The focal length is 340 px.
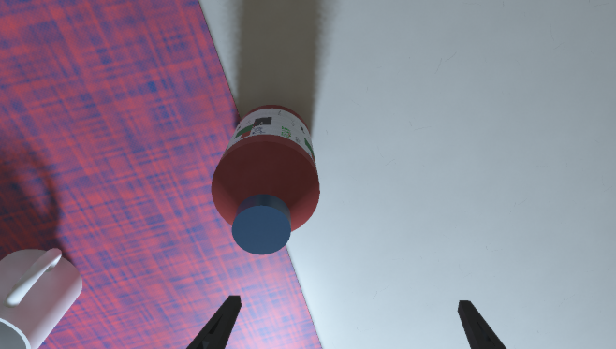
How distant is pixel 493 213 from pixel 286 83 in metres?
0.264

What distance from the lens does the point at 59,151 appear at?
0.315 meters

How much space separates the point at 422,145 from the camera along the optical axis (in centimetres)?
32.9

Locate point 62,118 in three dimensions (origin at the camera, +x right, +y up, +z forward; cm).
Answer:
(-19.7, 4.5, 30.4)

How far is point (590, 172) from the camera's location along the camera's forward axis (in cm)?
34.9

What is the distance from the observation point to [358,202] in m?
0.350

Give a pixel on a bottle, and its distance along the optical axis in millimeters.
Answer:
[267, 179], 196 millimeters

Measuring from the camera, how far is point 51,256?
12.10 inches

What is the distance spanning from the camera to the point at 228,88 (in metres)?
0.299

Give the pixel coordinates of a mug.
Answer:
(25, 313)

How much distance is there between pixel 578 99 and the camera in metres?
0.316

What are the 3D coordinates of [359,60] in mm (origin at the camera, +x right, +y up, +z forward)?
(46, 98, 296)

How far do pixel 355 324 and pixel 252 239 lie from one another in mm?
293

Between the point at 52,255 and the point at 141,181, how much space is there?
3.54 inches

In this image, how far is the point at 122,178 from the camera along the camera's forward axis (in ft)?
1.073
